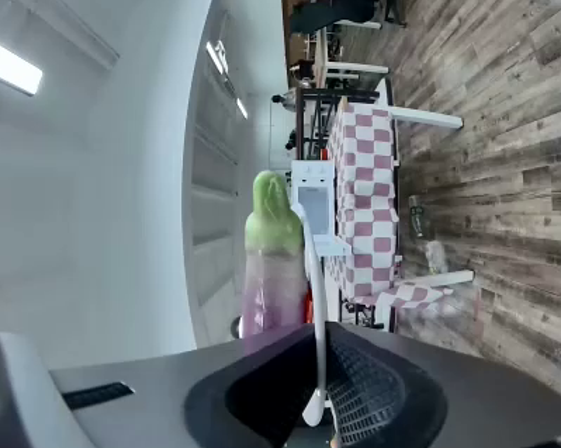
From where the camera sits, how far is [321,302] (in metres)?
0.103

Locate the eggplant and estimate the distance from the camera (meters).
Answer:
[270,277], 0.112 meters

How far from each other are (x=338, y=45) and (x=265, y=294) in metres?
5.614

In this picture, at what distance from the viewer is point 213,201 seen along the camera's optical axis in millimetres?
5328

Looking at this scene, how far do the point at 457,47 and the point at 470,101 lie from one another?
0.408m

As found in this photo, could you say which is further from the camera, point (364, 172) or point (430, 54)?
point (430, 54)

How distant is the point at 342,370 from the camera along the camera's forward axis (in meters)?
0.083

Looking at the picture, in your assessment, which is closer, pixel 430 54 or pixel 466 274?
pixel 466 274

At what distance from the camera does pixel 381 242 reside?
0.871 m

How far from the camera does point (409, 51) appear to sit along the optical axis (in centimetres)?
132.3

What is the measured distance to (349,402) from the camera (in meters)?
0.076

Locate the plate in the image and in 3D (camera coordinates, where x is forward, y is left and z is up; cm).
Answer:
(322, 312), at (10.1, -2.0, -4.5)

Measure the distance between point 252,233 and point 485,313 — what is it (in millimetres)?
1354

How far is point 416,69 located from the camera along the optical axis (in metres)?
1.274

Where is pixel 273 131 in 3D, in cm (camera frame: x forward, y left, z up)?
(559.1, 24.9, 252.8)

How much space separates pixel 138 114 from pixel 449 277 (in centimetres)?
330.4

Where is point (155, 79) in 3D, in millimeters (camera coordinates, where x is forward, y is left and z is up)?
(2167, 1577, 1693)

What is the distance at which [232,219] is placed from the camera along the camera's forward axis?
20.058 ft

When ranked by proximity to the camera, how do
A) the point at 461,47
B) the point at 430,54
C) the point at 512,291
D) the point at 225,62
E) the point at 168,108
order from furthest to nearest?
1. the point at 225,62
2. the point at 168,108
3. the point at 430,54
4. the point at 461,47
5. the point at 512,291
